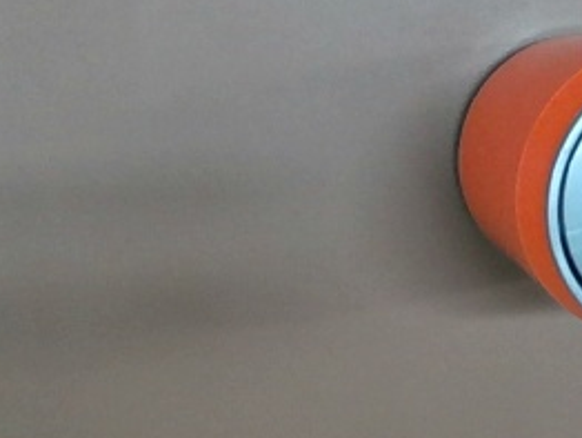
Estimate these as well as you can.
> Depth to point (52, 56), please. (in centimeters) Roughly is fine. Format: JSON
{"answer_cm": 64}
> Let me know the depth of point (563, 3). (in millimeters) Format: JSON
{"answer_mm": 630}
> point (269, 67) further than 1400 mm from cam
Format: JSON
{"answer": false}
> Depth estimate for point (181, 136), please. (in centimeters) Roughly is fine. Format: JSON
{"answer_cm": 65}
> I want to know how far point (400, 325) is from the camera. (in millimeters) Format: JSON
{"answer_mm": 686}
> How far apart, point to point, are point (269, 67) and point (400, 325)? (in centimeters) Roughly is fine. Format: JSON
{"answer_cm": 23}
